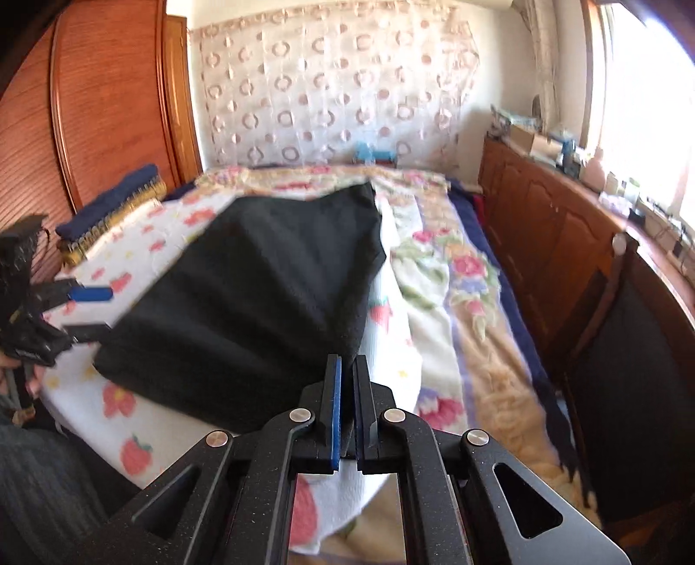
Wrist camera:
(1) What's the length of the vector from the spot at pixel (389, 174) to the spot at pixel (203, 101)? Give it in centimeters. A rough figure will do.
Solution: Best guess: 182 cm.
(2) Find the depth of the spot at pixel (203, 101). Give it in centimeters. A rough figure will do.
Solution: The spot at pixel (203, 101) sits about 161 cm away.
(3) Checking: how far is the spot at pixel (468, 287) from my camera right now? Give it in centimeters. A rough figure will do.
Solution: About 64 cm from the camera.
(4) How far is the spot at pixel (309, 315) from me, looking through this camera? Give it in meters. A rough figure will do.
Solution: 0.18 m or so.
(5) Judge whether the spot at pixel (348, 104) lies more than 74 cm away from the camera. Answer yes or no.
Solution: yes
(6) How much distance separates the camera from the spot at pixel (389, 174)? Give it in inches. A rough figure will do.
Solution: Around 50 in.
